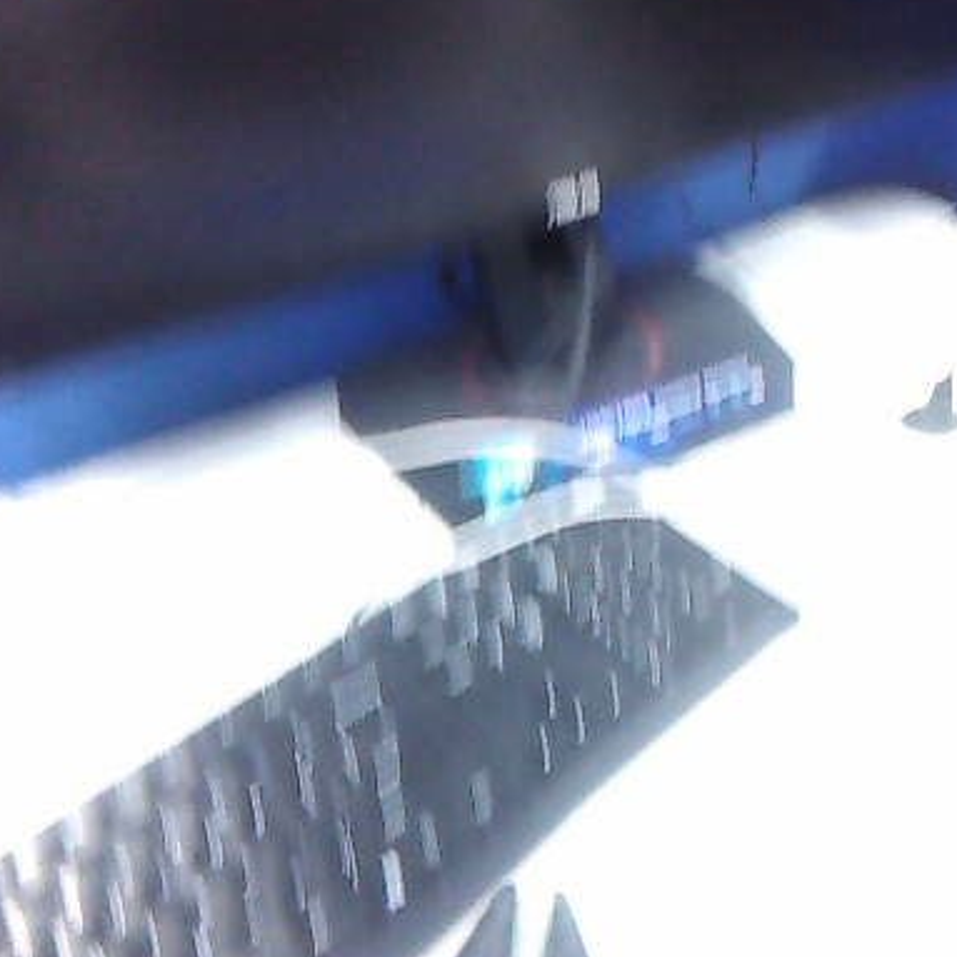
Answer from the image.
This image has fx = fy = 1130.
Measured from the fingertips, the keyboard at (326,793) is 37.3 centimeters away.
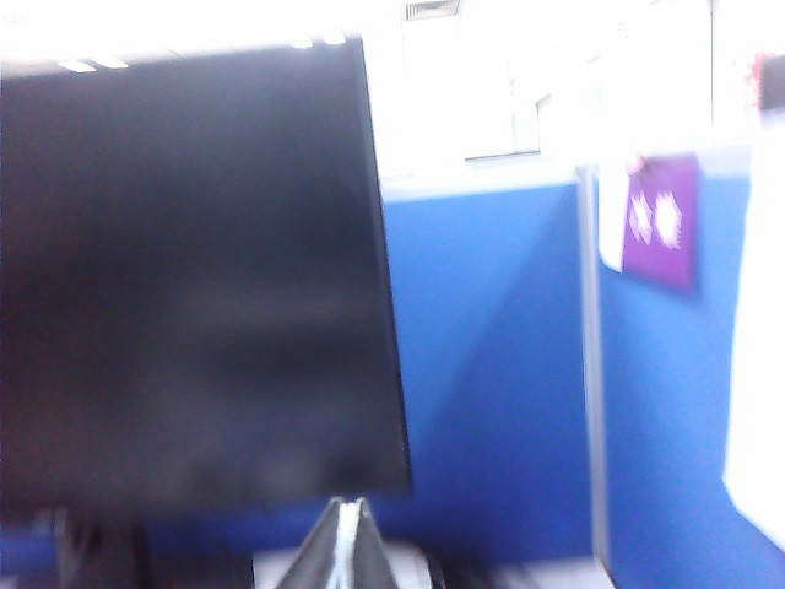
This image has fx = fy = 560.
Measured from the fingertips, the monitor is 38.6 centimeters away.
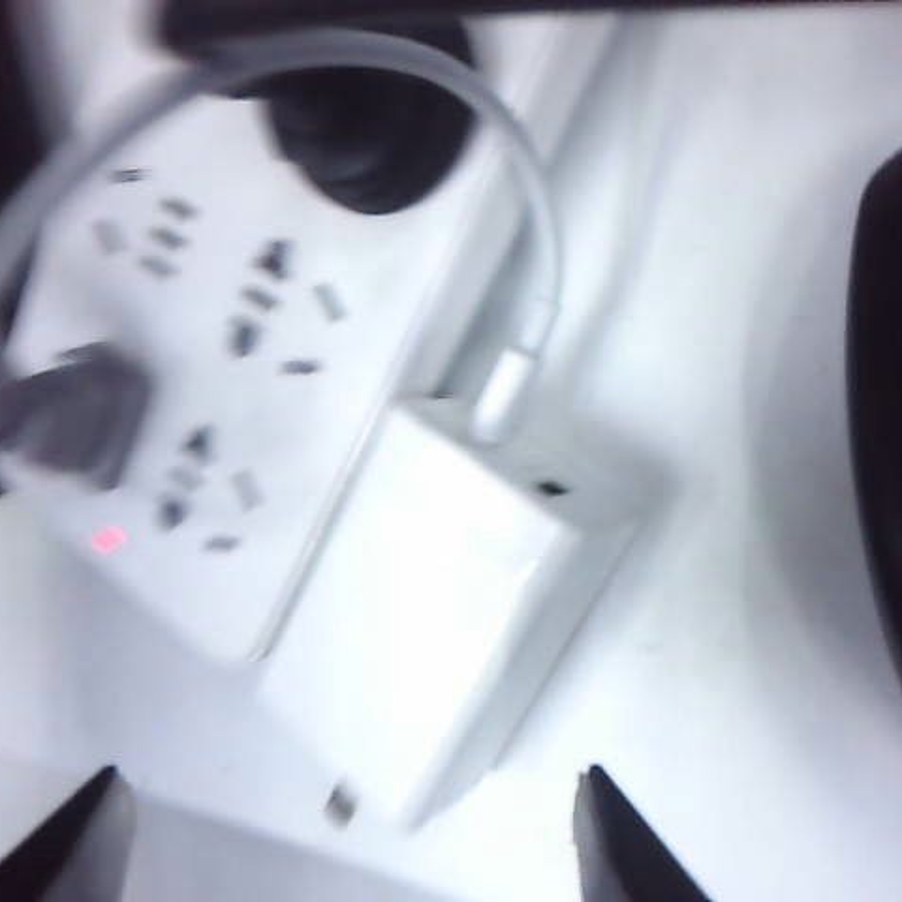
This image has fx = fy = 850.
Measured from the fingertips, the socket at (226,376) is 9.9 centimeters away.
